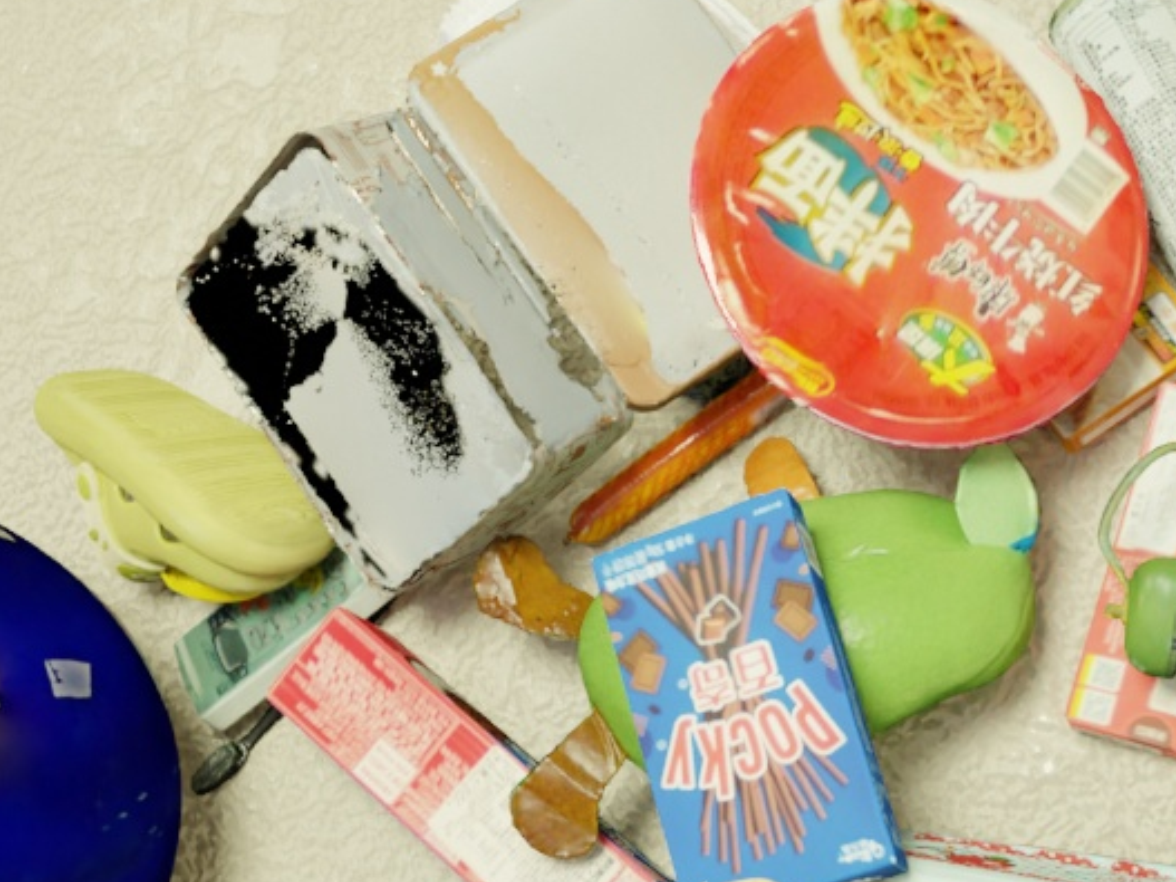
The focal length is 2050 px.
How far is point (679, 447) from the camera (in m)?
0.92
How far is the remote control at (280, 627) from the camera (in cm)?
96.6
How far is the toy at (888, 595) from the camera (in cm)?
86.3
